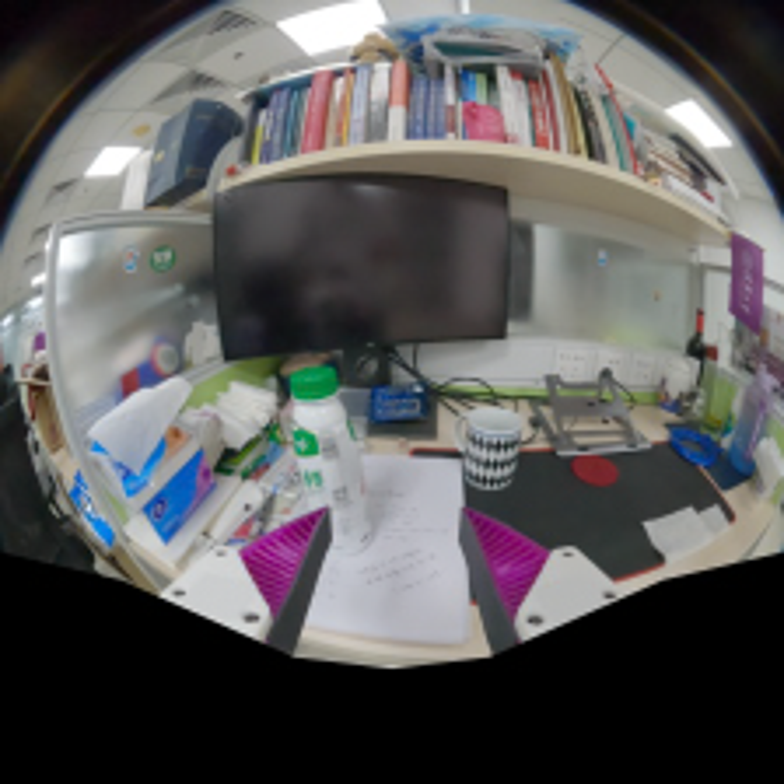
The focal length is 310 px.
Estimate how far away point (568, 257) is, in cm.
72.6
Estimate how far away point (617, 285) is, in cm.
73.4
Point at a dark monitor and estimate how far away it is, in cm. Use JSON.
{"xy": [358, 260], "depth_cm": 60.1}
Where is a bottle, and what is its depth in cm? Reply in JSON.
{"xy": [323, 446], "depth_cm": 26.3}
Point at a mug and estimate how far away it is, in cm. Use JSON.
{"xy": [491, 442], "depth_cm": 41.2}
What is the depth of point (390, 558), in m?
0.330
